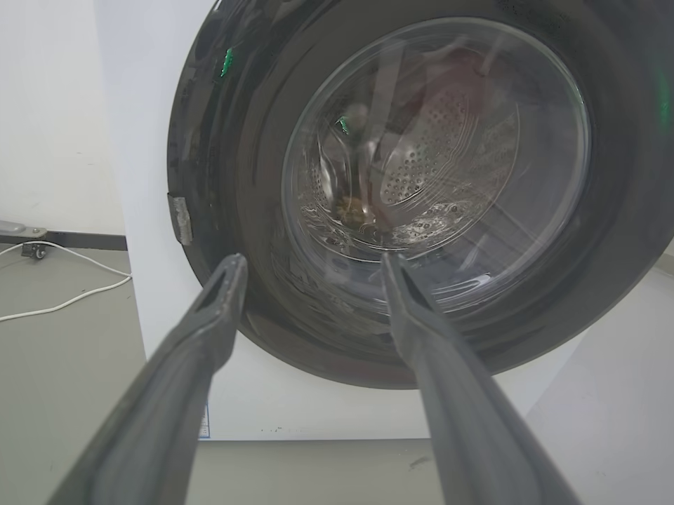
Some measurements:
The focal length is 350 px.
Input: Tell me the distance from the camera to the spot at pixel x=370, y=309.
1: 255 mm 2: 425 mm 3: 707 mm 4: 1176 mm
Output: 2
Input: The spot at pixel x=361, y=51 is how far from the camera?
1: 160 mm 2: 279 mm
Output: 2
Input: depth of the spot at pixel x=559, y=253
1: 391 mm 2: 802 mm
Output: 1
Input: Which one is farther, camera-wise: the spot at pixel x=368, y=225 or the spot at pixel x=536, y=392?
1: the spot at pixel x=536, y=392 2: the spot at pixel x=368, y=225
Output: 1
Input: The spot at pixel x=668, y=444 — depth?
1: 1046 mm 2: 717 mm
Output: 2
Input: does the spot at pixel x=339, y=228 sit further than 320 mm away from the lens
1: Yes 2: No
Output: 1
